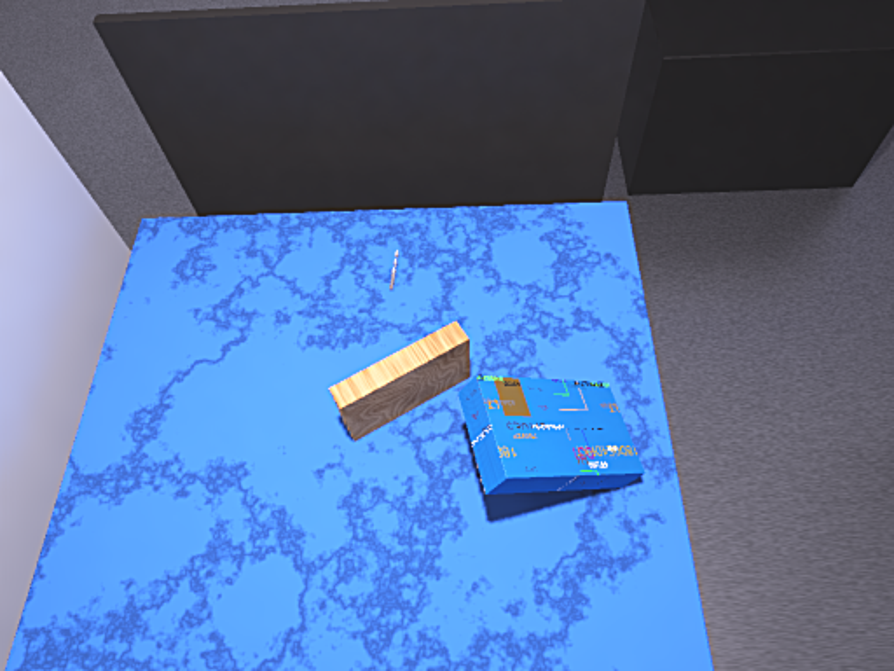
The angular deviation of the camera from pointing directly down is 31 deg.
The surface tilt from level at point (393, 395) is 90 deg.
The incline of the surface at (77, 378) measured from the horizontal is 90 deg.
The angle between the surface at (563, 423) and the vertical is 59 deg.
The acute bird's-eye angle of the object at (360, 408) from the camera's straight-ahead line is 64 deg.
